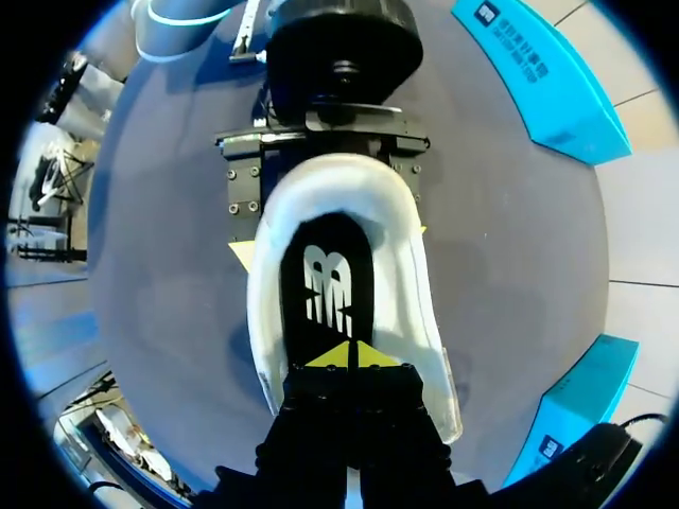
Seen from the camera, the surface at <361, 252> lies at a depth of 13.5 centimetres.
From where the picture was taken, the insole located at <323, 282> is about 13.2 centimetres away.
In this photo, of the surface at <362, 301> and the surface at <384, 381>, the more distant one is the surface at <362, 301>.
